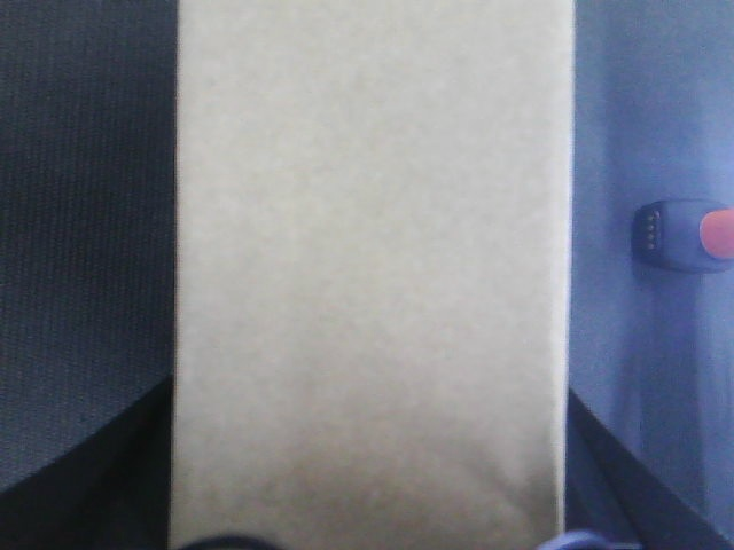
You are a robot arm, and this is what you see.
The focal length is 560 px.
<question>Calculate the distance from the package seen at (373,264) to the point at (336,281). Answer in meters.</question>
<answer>0.006 m</answer>
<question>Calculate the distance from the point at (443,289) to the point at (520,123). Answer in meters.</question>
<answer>0.025 m</answer>
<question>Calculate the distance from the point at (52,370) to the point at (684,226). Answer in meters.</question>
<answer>0.290 m</answer>
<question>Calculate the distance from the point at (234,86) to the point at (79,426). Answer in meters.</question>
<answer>0.186 m</answer>
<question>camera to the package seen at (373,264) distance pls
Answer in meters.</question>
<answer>0.080 m</answer>
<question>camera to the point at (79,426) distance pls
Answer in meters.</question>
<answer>0.218 m</answer>
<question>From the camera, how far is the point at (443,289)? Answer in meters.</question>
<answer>0.079 m</answer>
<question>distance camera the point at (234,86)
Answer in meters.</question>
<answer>0.081 m</answer>
